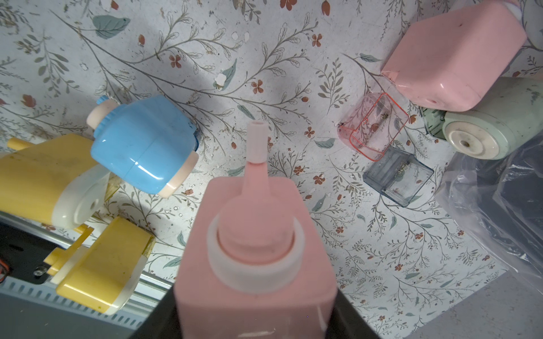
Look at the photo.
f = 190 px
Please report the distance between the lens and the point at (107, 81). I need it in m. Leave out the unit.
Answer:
0.19
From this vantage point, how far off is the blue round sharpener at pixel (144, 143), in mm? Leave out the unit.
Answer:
140
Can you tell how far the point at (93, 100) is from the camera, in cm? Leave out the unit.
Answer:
20
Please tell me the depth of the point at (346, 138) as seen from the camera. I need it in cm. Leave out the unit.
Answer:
24
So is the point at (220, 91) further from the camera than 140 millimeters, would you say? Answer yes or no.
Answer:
yes
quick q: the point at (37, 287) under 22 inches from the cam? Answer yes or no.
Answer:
yes
